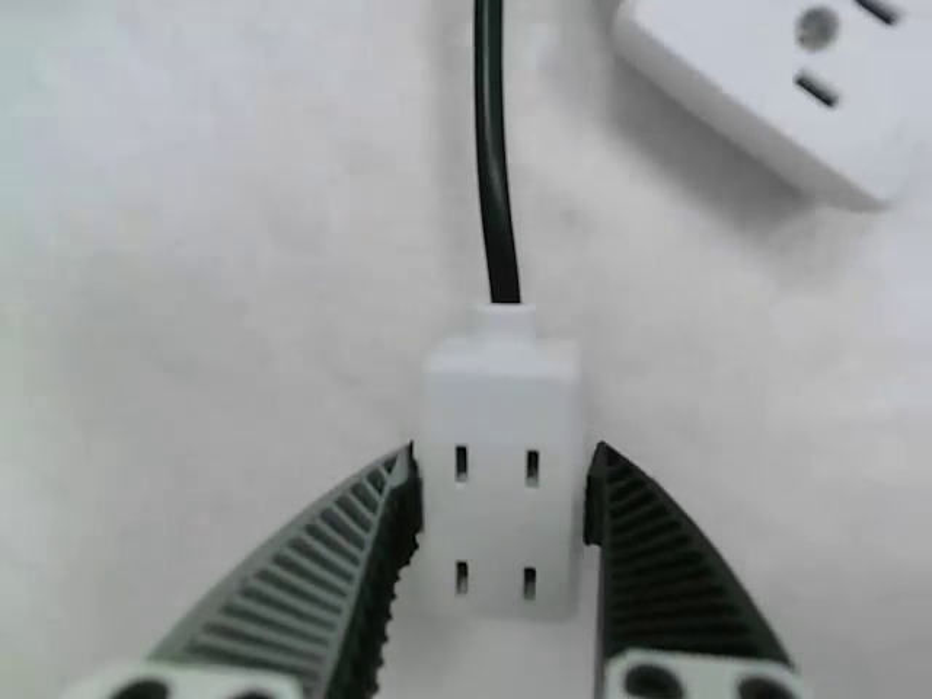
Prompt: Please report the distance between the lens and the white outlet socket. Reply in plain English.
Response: Its depth is about 108 mm.

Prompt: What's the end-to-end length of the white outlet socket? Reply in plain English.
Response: It comes to about 55 mm.

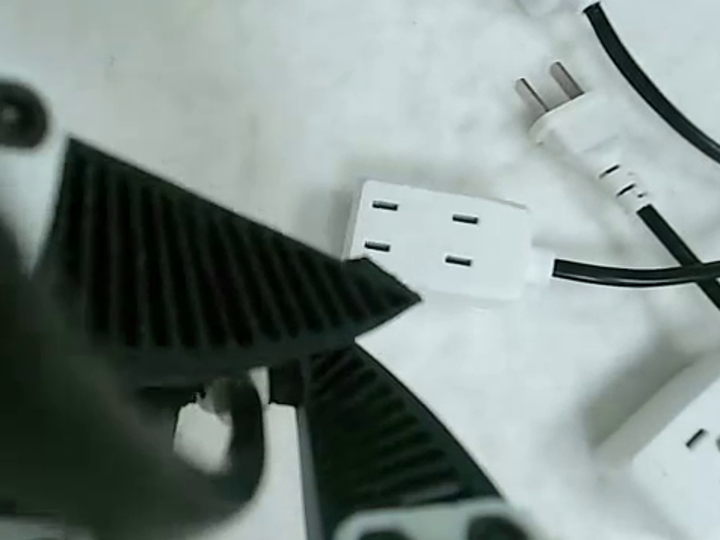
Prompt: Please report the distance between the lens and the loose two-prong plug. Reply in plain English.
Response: Its depth is about 205 mm.

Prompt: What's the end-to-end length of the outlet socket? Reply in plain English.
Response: It comes to about 49 mm.

